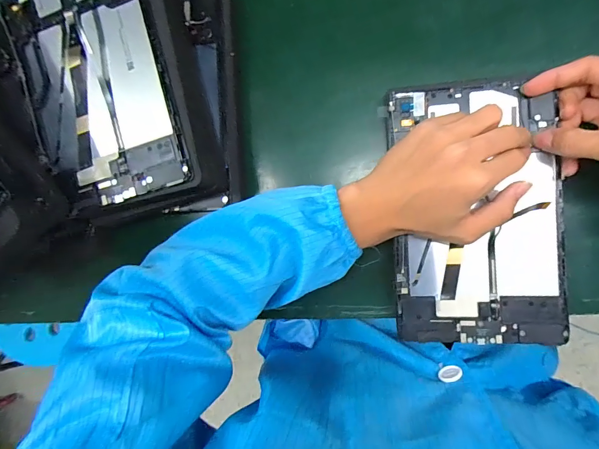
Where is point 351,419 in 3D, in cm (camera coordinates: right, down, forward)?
(3.6, 13.0, 23.9)

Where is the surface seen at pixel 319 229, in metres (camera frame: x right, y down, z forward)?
(0.017, 0.004, 0.284)

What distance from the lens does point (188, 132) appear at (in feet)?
1.089

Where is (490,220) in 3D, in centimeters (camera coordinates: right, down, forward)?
(15.8, -0.3, 27.7)

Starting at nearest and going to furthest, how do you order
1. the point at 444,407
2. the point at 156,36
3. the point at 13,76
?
the point at 444,407
the point at 156,36
the point at 13,76

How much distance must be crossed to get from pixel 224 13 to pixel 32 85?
0.199 meters

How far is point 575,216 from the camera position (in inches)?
12.47

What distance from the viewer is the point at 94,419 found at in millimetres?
236

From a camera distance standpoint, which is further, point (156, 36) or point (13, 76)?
point (13, 76)

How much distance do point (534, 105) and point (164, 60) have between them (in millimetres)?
340

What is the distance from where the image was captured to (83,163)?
0.356 metres

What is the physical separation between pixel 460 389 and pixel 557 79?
27.0cm

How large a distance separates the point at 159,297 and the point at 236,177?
142mm

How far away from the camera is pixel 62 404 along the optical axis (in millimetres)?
239

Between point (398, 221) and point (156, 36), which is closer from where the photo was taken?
point (398, 221)

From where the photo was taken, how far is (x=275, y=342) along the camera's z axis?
48.9 centimetres

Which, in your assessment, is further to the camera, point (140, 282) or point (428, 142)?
point (140, 282)

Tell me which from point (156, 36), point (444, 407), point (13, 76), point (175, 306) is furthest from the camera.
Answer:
point (13, 76)

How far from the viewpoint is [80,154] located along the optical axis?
1.175 feet

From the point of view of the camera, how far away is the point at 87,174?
35.7 centimetres

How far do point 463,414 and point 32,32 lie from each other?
19.85 inches

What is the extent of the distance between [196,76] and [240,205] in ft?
0.493

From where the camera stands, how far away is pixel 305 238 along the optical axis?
0.280m
